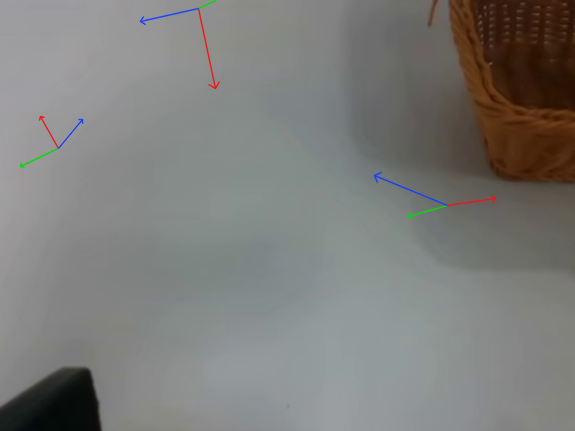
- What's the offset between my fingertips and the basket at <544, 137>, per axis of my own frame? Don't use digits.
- right by fourteen centimetres, then up by zero centimetres, then forward by twenty-seven centimetres
